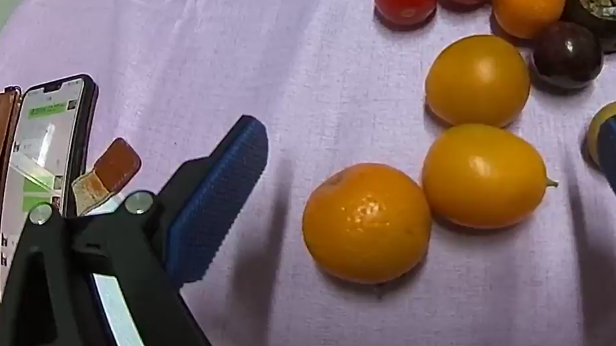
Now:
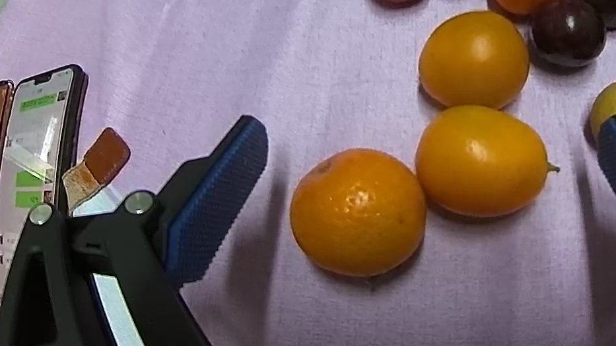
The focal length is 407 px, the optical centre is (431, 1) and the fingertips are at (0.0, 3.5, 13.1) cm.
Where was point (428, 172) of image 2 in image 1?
[433, 185]
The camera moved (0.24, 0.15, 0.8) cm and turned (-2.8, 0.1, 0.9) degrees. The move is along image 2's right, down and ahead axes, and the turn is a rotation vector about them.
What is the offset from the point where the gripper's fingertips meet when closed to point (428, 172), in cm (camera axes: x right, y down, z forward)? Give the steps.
In image 1: (433, 185)
Lens distortion: too large to triangulate
Depth ≈ 10.9 cm
Right of the camera ≈ -0.1 cm
Down from the camera ≈ 4.9 cm
From the fingertips = (right, down, depth) − fingertips = (-0.1, 4.9, 10.9) − (0.0, 3.5, 13.1) = (-0.1, 1.4, -2.2) cm
If I closed now, would that point be between the fingertips? yes
